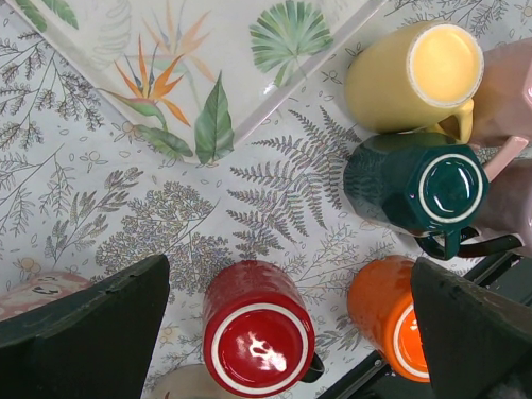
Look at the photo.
Prompt: Suppose a calibration error shifted a marker from the teal mug at x=419, y=185 to the red mug at x=259, y=331. In which direction is the shift, right or left?
Response: left

Prompt: If the image were flipped so that left becomes right, which side of the red mug at x=259, y=331 would the yellow mug at x=416, y=79 be on, left or right?
Response: left

